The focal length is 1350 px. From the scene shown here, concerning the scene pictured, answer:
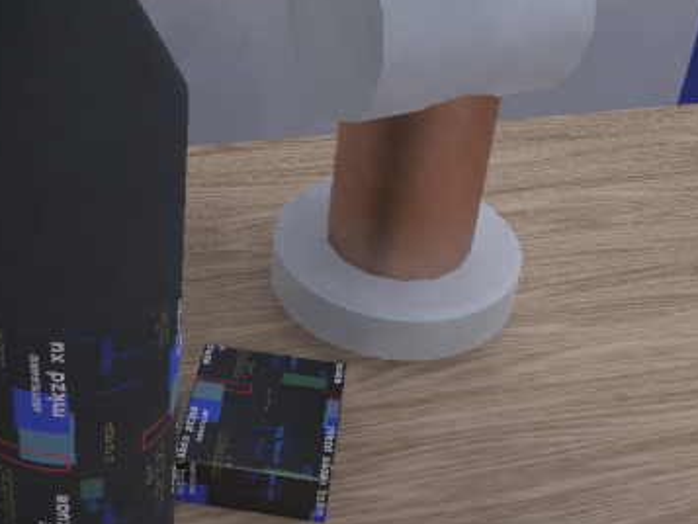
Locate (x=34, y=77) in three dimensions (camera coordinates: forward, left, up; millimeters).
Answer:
(427, 101, 59)

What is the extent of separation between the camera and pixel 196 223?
0.807m

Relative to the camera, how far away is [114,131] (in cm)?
43.7

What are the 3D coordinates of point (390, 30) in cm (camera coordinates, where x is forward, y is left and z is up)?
(60.4, -1.8, 10.3)

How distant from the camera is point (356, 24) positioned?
2.049 feet

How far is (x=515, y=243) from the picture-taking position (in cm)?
76.4

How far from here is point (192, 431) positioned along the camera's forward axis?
627 mm

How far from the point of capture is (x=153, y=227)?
470 millimetres

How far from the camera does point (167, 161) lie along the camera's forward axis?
46.0 cm

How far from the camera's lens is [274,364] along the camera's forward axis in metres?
0.670

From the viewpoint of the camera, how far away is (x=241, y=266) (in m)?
0.778
